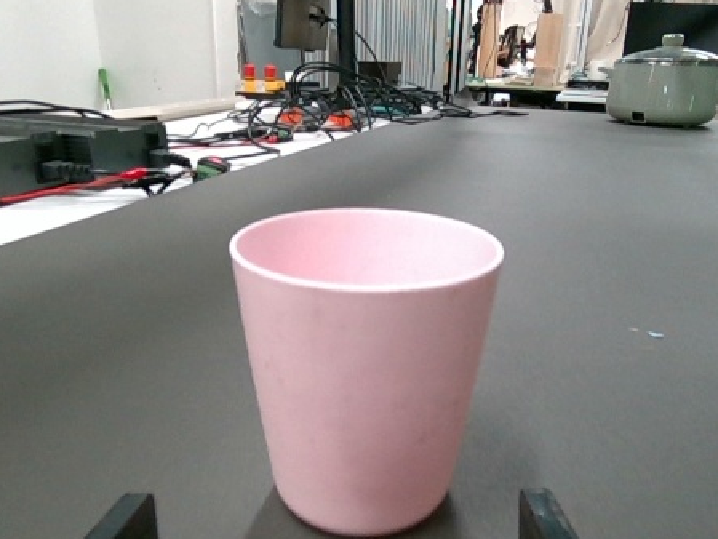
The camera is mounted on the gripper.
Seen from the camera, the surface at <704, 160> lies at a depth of 0.901 m.
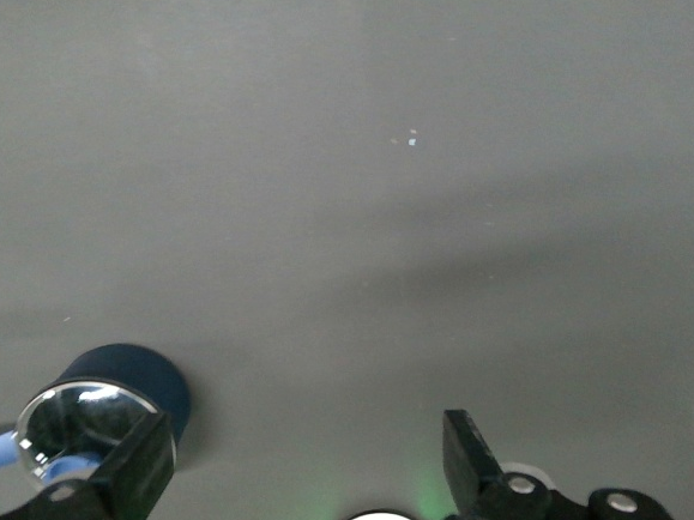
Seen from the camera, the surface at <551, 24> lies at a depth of 0.459 m.
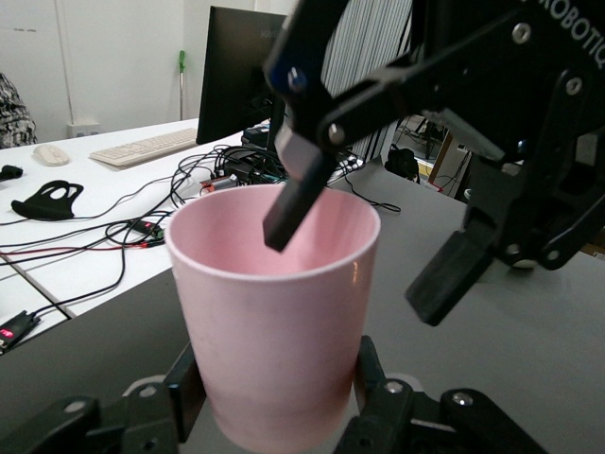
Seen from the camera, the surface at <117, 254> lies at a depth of 0.746 m.
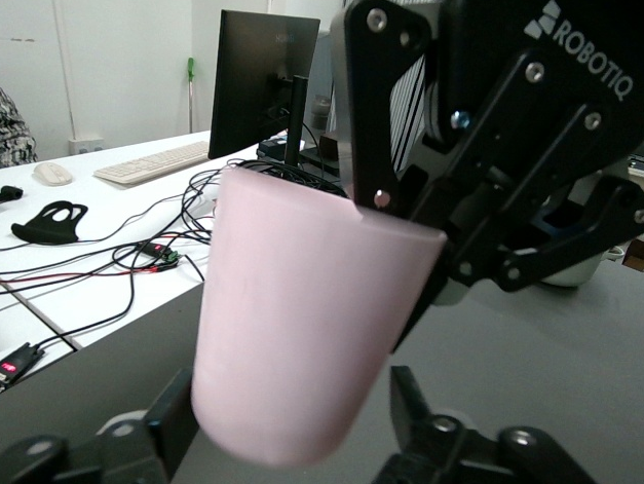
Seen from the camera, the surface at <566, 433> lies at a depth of 0.618 m.
